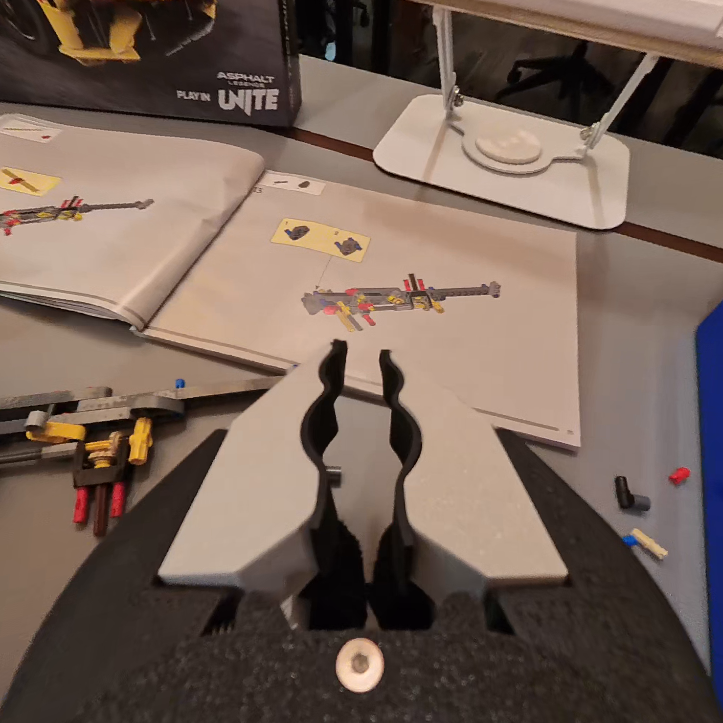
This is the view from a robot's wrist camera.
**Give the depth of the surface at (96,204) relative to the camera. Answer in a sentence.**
The z-distance from the camera to the surface at (96,204) is 31.0 centimeters.

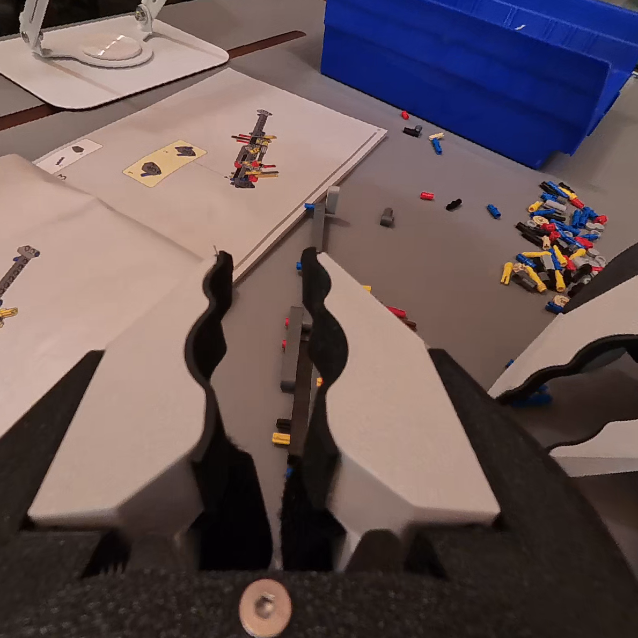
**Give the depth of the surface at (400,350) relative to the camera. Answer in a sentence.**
The z-distance from the camera to the surface at (400,350) is 9.9 centimeters.

